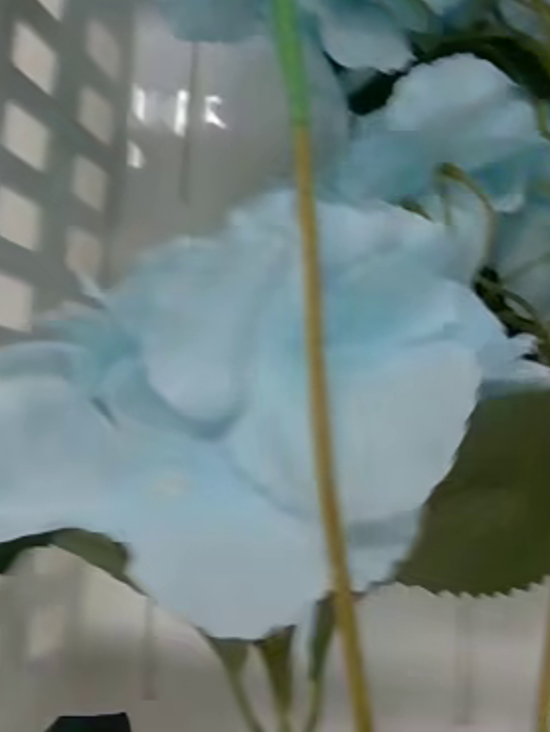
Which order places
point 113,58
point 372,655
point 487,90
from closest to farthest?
point 487,90
point 372,655
point 113,58

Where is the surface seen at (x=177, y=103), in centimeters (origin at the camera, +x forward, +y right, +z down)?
(30.5, -3.8, -10.3)

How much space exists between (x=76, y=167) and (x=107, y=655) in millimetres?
173

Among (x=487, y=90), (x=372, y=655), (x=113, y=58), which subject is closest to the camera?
(x=487, y=90)

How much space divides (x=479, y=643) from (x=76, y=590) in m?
0.143

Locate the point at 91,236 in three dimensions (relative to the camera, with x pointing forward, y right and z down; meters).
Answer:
(0.297, -0.068, -0.049)

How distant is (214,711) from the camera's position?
0.884 ft

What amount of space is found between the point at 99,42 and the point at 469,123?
16.4cm

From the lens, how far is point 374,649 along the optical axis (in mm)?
265

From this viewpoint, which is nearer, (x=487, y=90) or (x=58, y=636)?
(x=487, y=90)

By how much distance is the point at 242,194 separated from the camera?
29.5 cm

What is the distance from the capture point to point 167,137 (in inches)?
11.96

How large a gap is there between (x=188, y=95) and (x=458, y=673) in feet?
0.772

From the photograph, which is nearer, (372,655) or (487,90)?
(487,90)

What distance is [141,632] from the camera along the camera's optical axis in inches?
10.98

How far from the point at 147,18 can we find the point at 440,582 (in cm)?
24.1

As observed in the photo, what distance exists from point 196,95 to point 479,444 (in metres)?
0.185

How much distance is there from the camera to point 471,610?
262 mm

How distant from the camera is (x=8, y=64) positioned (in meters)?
0.232

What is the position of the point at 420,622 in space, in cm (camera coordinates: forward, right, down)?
(26.4, 5.0, 8.8)

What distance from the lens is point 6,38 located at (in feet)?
0.765

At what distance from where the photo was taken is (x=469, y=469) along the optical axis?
20.1 centimetres
